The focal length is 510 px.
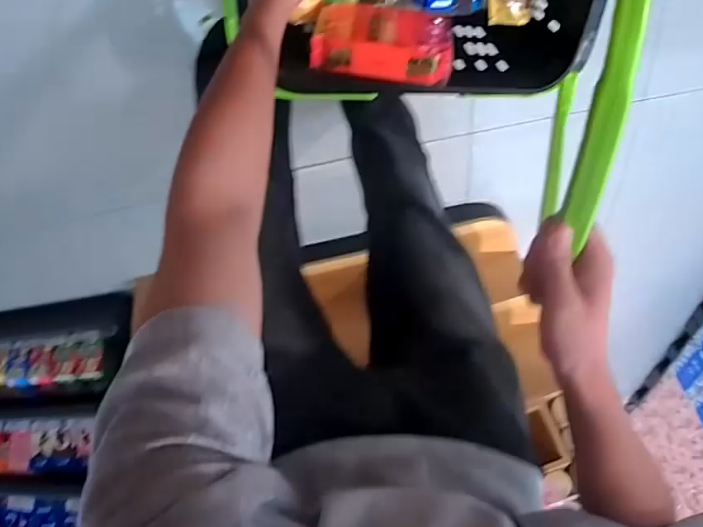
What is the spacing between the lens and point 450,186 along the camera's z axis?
1.36m

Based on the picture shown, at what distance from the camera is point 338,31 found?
2.086ft

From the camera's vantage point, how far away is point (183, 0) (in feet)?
2.76

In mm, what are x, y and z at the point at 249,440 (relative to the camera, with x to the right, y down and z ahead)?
(-54, 95, 257)

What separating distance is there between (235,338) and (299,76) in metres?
0.49

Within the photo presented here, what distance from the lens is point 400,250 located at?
659 millimetres

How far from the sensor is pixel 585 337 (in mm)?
322

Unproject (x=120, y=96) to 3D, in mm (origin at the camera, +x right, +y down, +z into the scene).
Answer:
(-499, -341, 965)

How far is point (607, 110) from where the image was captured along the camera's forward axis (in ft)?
0.84

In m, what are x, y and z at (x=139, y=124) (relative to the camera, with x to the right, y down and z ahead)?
(-0.469, -0.292, 1.020)

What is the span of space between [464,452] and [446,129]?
0.95 meters

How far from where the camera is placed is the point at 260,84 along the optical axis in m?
0.42

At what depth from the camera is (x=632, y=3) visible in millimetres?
214

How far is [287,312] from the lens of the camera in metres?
0.55
